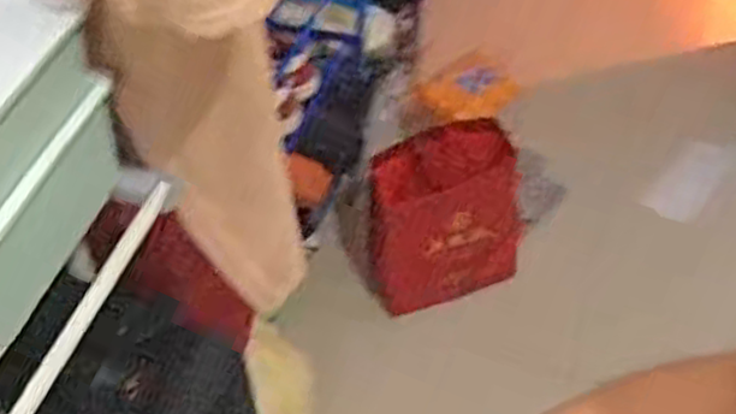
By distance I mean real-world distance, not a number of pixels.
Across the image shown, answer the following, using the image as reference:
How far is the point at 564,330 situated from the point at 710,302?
33.2 centimetres

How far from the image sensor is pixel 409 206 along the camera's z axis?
173.3 centimetres

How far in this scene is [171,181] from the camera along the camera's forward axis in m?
0.81

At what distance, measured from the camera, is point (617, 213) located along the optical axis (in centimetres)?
204.6

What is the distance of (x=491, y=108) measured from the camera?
7.424 ft

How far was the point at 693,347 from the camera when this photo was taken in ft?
6.47

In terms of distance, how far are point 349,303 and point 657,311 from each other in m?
0.74

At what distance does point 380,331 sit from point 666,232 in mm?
725

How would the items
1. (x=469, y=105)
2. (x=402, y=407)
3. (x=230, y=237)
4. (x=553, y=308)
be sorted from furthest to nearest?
(x=469, y=105) → (x=553, y=308) → (x=402, y=407) → (x=230, y=237)

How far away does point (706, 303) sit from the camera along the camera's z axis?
1.99 m

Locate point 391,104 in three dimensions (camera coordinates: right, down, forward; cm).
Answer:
(5.2, -24.9, 211.0)

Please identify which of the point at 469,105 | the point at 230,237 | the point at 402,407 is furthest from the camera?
the point at 469,105

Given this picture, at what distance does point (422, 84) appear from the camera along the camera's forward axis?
2.16 meters

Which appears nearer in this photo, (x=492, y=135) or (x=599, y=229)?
(x=492, y=135)

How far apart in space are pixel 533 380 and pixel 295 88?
782 mm

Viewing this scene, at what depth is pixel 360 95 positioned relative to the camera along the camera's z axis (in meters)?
2.06

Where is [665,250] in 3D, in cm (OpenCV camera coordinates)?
(66.8, 10.3, 202.8)

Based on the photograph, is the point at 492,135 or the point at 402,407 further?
the point at 492,135

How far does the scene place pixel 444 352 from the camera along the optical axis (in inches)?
70.95

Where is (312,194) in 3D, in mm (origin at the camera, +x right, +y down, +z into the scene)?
(-113, -24, 1676)

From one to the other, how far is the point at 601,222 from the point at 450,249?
1.555ft

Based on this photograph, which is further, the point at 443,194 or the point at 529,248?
the point at 529,248

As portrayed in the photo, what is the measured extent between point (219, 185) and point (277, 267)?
5.62 inches
